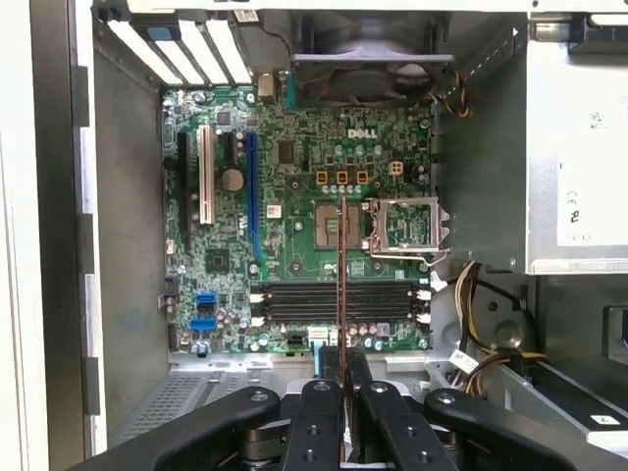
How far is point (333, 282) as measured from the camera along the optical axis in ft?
1.160

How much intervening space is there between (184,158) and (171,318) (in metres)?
0.147

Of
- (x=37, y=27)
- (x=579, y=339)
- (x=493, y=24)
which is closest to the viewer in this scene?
(x=37, y=27)

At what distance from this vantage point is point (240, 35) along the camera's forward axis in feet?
0.833

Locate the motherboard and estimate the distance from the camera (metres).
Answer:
(295, 196), 0.355 metres

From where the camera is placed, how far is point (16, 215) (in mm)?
359

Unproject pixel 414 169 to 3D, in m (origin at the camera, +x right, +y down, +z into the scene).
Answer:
(0.091, -0.064, 0.355)

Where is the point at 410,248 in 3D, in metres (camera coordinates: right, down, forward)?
(0.084, 0.008, 0.338)

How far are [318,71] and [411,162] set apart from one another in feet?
0.513

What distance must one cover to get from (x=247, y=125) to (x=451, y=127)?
17.9 centimetres

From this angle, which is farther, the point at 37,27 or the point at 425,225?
the point at 425,225

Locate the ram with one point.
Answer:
(340, 285)

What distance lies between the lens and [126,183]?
0.290 meters

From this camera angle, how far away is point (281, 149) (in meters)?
0.352

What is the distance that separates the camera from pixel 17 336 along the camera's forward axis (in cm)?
36.4

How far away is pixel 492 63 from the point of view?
0.247 metres

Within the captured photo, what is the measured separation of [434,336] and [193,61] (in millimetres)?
321

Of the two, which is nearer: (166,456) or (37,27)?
(166,456)

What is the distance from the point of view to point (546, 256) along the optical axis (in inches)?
8.59
